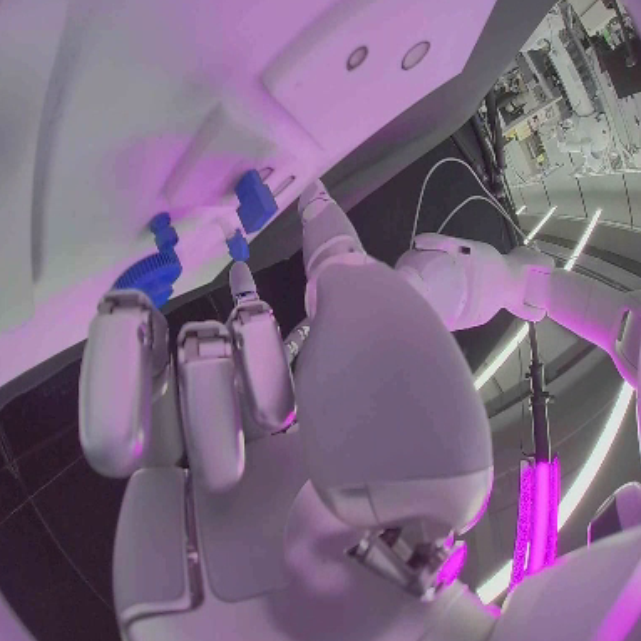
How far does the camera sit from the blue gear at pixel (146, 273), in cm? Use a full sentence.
The depth of the blue gear at pixel (146, 273) is 12.2cm.
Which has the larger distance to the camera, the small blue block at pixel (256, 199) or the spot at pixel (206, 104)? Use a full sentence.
Comparing the small blue block at pixel (256, 199) with the spot at pixel (206, 104), the object at greater depth is the small blue block at pixel (256, 199).
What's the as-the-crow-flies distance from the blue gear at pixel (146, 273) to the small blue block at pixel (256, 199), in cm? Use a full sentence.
distance from the blue gear at pixel (146, 273) to the small blue block at pixel (256, 199) is roughly 8.7cm
